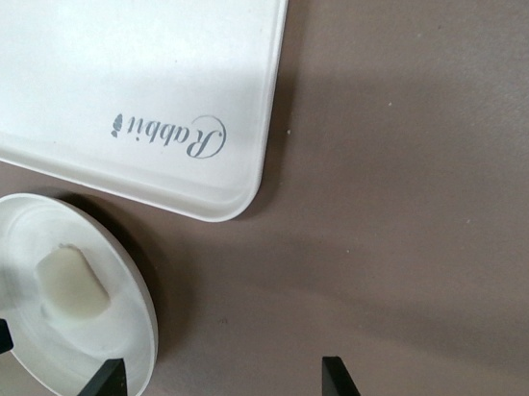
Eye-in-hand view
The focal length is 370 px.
my fingertips and the tray at (138, 101): how far apart in inches? Number only.
6.9
What's the distance from the claw tips to the round plate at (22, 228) in inches? Number only.
9.7
